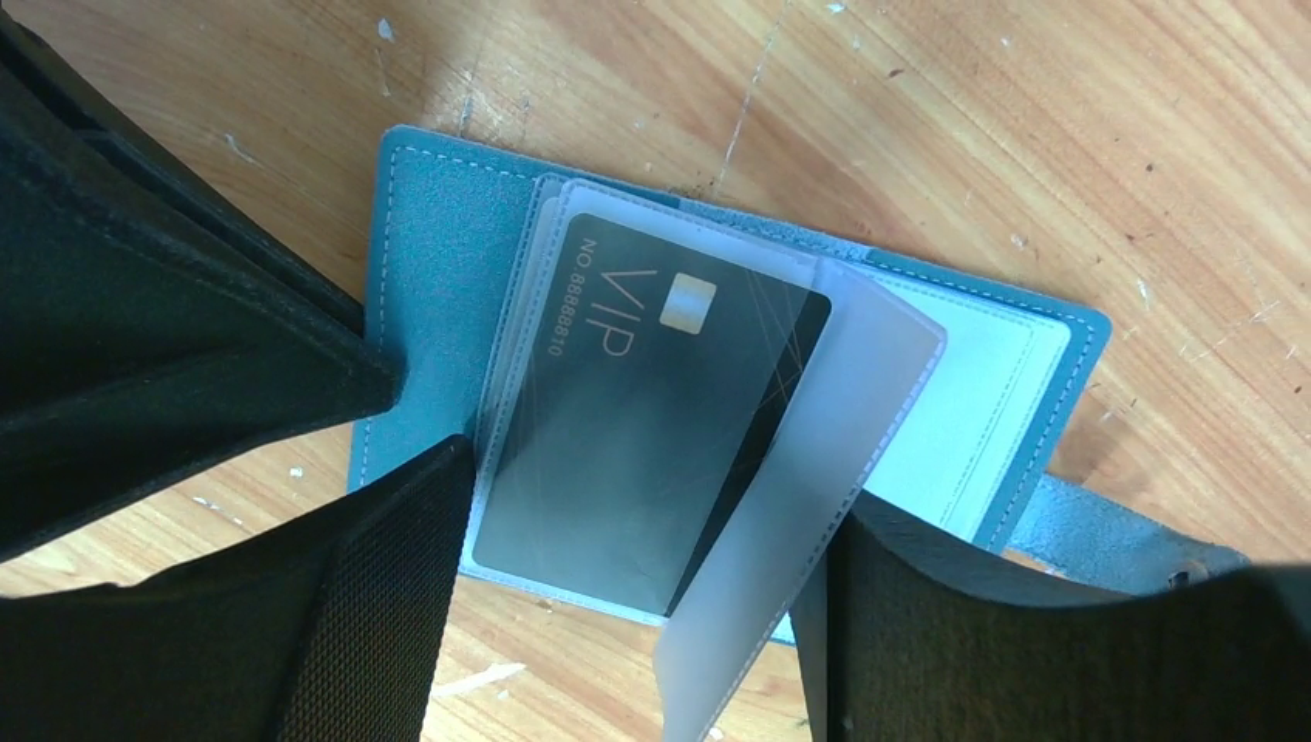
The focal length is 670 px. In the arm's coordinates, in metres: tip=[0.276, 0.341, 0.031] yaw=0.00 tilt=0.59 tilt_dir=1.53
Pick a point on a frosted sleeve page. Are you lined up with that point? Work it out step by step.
Frosted sleeve page: at (812, 526)
Where the gripper would land: (622, 454)
Gap right in the picture ≈ 0.032 m
Gap up in the picture ≈ 0.004 m
Picture right, in the arm's axes = (cos(yaw), sin(yaw)) = (cos(0.00), sin(0.00)) = (1.000, 0.000)
Picture up, in the arm's axes = (-sin(yaw), cos(yaw)) = (0.000, 1.000)
Move = gap right * picture right + gap up * picture up = 0.032 * (1.000, 0.000) + 0.004 * (0.000, 1.000) = (0.032, 0.004) m
New position = tip + move = (0.276, 0.341) + (0.032, 0.004) = (0.308, 0.345) m
Distance to move = sqrt(0.032^2 + 0.004^2) = 0.032 m
Lined up (within 0.02 m)? 0.032 >= 0.02, so no
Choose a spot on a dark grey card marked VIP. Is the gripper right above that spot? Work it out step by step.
Dark grey card marked VIP: at (650, 410)
Where the gripper would land: (622, 454)
Gap right in the picture ≈ 0.006 m
Gap up in the picture ≈ 0.012 m
Picture right, in the arm's axes = (cos(yaw), sin(yaw)) = (cos(0.00), sin(0.00)) = (1.000, 0.000)
Picture up, in the arm's axes = (-sin(yaw), cos(yaw)) = (0.000, 1.000)
Move = gap right * picture right + gap up * picture up = 0.006 * (1.000, 0.000) + 0.012 * (0.000, 1.000) = (0.006, 0.012) m
New position = tip + move = (0.276, 0.341) + (0.006, 0.012) = (0.282, 0.353) m
Distance to move = sqrt(0.006^2 + 0.012^2) = 0.013 m
Lined up (within 0.02 m)? 0.013 < 0.02, so yes
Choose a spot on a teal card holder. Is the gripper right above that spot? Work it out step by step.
Teal card holder: at (430, 232)
Where the gripper would land: (622, 454)
Gap right in the picture ≈ -0.038 m
Gap up in the picture ≈ 0.049 m
Picture right, in the arm's axes = (cos(yaw), sin(yaw)) = (cos(0.00), sin(0.00)) = (1.000, 0.000)
Picture up, in the arm's axes = (-sin(yaw), cos(yaw)) = (0.000, 1.000)
Move = gap right * picture right + gap up * picture up = -0.038 * (1.000, 0.000) + 0.049 * (0.000, 1.000) = (-0.038, 0.049) m
New position = tip + move = (0.276, 0.341) + (-0.038, 0.049) = (0.238, 0.390) m
Distance to move = sqrt((-0.038)^2 + 0.049^2) = 0.062 m
Lined up (within 0.02 m)? 0.062 >= 0.02, so no
